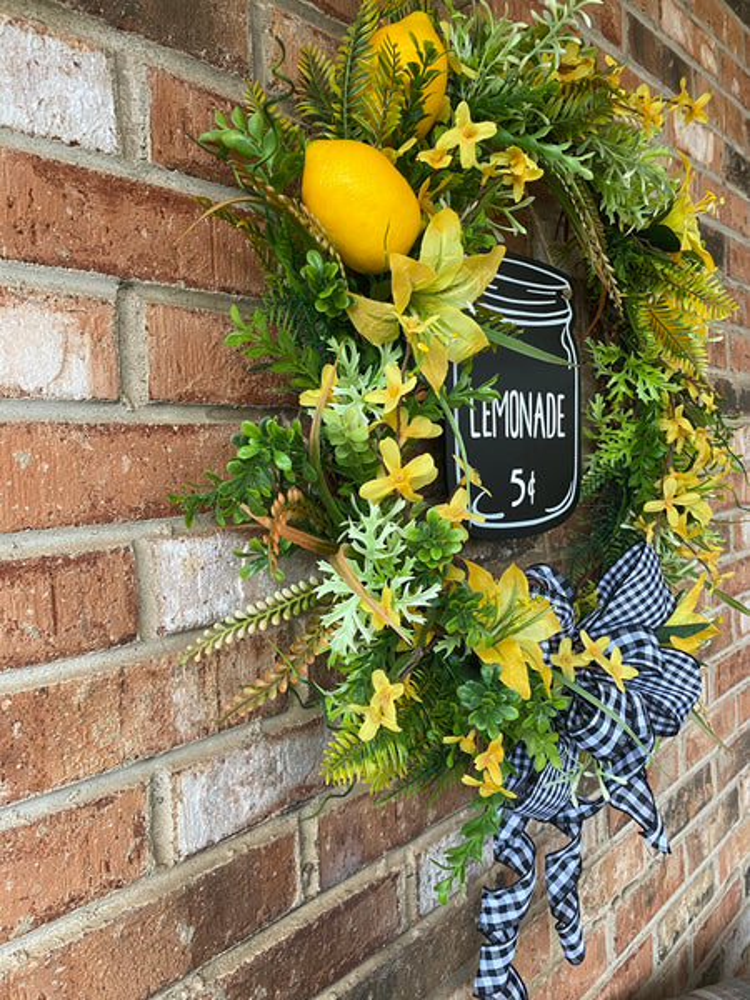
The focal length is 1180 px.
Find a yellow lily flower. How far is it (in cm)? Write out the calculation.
Position in the image: (432, 300)
Endpoints: (415, 360), (460, 224)
Apparent size = sqrt((460 - 415)^2 + (360 - 224)^2) = 143 px
True size: about 8.3 cm
Distance from the camera = focal length * true size / apparent size = 1180 * 8.3 / 143 = 68.5 cm
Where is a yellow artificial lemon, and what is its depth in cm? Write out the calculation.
Position in the image: (360, 202)
Endpoints: (317, 139), (394, 252)
Apparent size = sqrt((394 - 317)^2 + (252 - 139)^2) = 137 px
True size: about 7.9 cm
Distance from the camera = focal length * true size / apparent size = 1180 * 7.9 / 137 = 68.0 cm
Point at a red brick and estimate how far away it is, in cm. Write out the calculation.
Position in the image: (319, 947)
Endpoints: (200, 999), (397, 902)
Apparent size = sqrt((397 - 200)^2 + (999 - 902)^2) = 220 px
True size: about 14.2 cm
Distance from the camera = focal length * true size / apparent size = 1180 * 14.2 / 220 = 76.2 cm
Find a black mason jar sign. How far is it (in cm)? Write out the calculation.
Position in the image: (524, 410)
Endpoints: (514, 537), (534, 260)
Apparent size = sqrt((534 - 514)^2 + (537 - 260)^2) = 278 px
True size: about 20.1 cm
Distance from the camera = focal length * true size / apparent size = 1180 * 20.1 / 278 = 85.3 cm
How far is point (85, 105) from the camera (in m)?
0.640
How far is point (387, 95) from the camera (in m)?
0.696
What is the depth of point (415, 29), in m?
0.731
